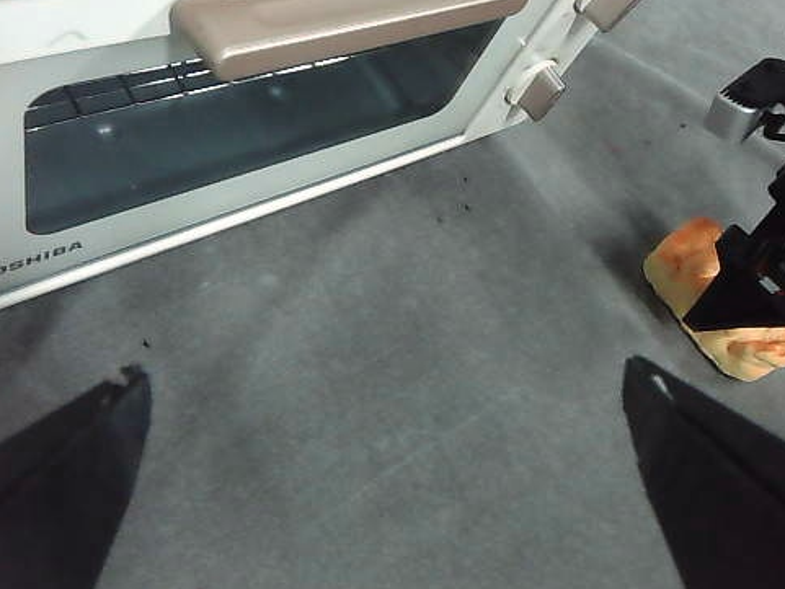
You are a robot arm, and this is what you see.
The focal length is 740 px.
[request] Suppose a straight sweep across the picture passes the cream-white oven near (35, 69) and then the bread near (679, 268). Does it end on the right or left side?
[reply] right
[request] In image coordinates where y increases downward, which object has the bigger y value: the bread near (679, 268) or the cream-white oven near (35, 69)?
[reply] the bread
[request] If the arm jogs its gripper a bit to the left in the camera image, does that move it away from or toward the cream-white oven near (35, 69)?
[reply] toward
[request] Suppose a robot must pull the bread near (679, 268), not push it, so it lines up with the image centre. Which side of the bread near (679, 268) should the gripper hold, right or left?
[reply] left
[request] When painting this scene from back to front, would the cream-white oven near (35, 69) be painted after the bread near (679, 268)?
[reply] yes
